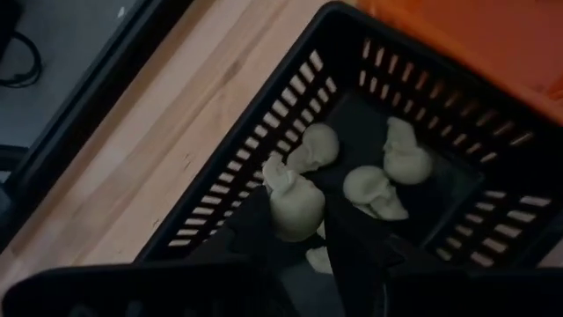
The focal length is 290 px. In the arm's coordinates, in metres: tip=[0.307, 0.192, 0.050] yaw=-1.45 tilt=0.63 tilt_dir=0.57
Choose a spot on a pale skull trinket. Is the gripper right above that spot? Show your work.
Pale skull trinket: at (283, 187)
Going straight down, the gripper lands at: (310, 210)
Gap right in the picture ≈ -0.009 m
Gap up in the picture ≈ 0.008 m
Picture right, in the arm's axes = (cos(yaw), sin(yaw)) = (cos(-1.45), sin(-1.45)) = (0.121, -0.993)
Picture up, in the arm's axes = (-sin(yaw), cos(yaw)) = (0.993, 0.121)
Move = gap right · picture right + gap up · picture up = -0.009 · (0.121, -0.993) + 0.008 · (0.993, 0.121) = (0.007, 0.010) m
Target = tip + move = (0.307, 0.192) + (0.007, 0.010) = (0.314, 0.202) m
Distance to move = √(0.007² + 0.010²) = 0.012 m
Lined up (within 0.02 m)? 0.012 < 0.02, so yes
